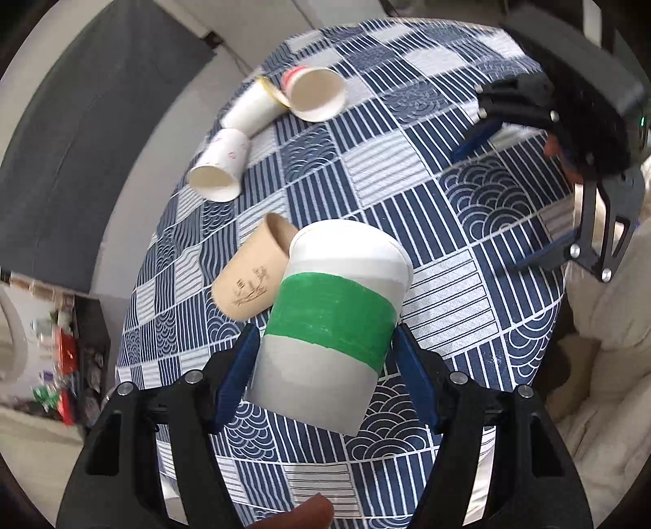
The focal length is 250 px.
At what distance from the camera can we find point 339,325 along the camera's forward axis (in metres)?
0.093

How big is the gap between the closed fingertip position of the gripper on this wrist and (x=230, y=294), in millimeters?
103

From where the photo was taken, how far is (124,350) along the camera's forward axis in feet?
1.256

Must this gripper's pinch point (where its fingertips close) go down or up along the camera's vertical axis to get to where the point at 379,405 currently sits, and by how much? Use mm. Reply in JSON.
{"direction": "down", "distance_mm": 77}

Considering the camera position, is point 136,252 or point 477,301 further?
point 136,252

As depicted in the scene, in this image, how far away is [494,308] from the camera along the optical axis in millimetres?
156

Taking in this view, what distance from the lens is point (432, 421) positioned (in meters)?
0.063

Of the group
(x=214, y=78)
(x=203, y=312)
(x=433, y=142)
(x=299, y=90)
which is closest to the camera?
(x=433, y=142)

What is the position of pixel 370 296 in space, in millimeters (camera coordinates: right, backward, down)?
(19, -101, 13)

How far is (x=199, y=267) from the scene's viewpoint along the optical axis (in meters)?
0.311

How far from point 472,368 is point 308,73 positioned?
0.330m

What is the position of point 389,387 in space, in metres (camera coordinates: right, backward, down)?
(0.051, -0.175, 0.096)

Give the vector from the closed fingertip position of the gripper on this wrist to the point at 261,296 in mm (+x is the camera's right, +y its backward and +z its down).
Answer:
(-50, -65, -10)

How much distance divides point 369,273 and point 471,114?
0.233 m

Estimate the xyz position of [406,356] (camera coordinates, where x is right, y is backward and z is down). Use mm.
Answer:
(34, -94, 38)

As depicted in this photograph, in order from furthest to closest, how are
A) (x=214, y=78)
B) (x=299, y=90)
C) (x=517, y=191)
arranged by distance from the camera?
(x=214, y=78) > (x=299, y=90) > (x=517, y=191)

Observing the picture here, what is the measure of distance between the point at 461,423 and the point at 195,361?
311mm

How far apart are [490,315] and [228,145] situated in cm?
33.8

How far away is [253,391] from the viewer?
8.9 cm

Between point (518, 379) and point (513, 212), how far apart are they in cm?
13.5

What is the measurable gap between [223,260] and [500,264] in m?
0.294

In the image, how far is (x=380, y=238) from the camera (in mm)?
115

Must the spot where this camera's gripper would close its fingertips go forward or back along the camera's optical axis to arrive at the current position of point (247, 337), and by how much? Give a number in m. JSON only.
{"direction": "back", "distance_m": 0.033}

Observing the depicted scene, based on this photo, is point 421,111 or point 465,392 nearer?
point 465,392

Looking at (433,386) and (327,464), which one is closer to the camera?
(433,386)

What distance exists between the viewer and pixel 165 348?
1.025 feet

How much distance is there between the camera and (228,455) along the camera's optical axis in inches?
8.62
